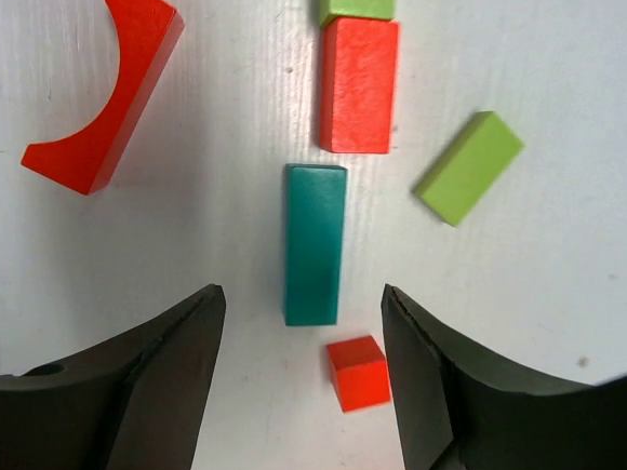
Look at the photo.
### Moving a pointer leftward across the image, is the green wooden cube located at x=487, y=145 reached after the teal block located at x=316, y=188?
No

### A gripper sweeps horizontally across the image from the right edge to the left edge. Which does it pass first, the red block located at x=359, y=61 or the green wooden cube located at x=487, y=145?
The green wooden cube

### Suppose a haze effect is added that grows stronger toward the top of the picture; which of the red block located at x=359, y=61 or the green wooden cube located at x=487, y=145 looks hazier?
The red block

